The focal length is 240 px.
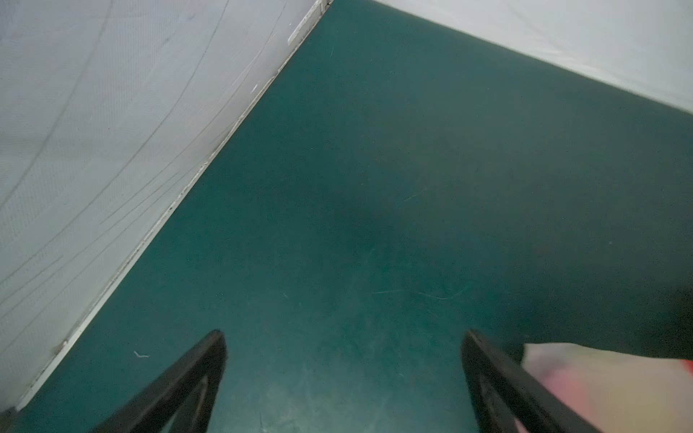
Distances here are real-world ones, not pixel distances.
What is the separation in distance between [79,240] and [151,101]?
0.156 metres

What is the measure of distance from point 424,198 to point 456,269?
8.6 centimetres

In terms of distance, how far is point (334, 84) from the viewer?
0.364 meters

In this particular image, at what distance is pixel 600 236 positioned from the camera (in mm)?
287

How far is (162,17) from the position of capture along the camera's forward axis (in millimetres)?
234

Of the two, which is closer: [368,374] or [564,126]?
[368,374]

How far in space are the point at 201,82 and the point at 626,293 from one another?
21.27 inches

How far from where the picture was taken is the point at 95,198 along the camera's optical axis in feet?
0.815

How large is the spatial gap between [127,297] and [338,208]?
0.248 m

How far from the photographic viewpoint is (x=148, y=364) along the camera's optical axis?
24.1 centimetres

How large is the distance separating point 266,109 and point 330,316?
0.275m

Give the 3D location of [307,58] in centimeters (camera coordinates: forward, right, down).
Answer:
(38.3, -5.5, -22.6)

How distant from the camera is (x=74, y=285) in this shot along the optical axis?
0.864ft

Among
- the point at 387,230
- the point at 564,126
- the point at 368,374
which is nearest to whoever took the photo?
the point at 368,374

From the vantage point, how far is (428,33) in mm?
407

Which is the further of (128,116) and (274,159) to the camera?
(274,159)

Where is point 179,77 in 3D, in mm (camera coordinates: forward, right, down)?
(272, -184, -141)

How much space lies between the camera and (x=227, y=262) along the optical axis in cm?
27.3

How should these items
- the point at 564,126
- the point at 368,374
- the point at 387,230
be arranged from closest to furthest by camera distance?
the point at 368,374
the point at 387,230
the point at 564,126

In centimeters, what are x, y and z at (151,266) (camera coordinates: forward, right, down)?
(27.2, -21.6, 5.8)

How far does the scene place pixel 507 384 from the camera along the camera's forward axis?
0.068 meters

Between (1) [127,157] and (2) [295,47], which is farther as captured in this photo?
(2) [295,47]

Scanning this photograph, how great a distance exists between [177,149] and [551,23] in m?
0.533
